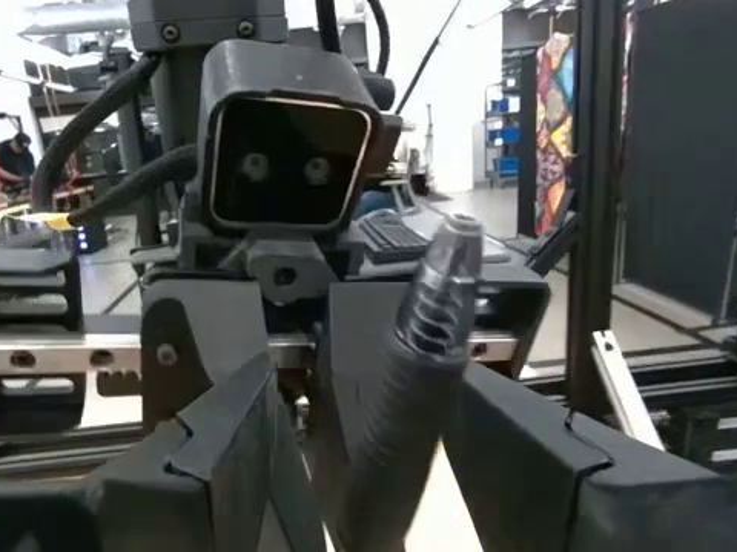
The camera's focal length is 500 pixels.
Is the gap between the fingertips and the grey marker near x=427, y=345 smaller than 0.05m?
Yes.
